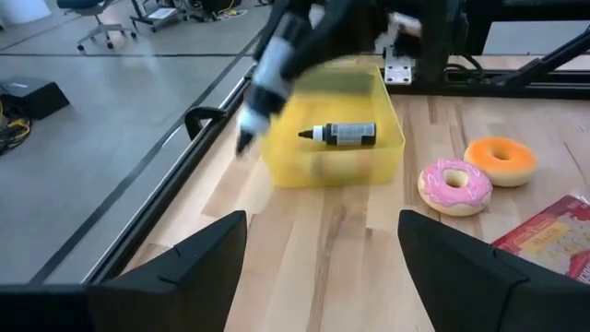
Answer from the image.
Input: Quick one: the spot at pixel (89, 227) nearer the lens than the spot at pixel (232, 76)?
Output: Yes
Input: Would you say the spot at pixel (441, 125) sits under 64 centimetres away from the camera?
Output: Yes
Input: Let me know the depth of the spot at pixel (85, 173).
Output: ~194.1 centimetres
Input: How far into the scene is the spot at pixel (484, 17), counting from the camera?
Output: ~78.7 centimetres
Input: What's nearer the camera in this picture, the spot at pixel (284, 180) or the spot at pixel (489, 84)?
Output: The spot at pixel (284, 180)
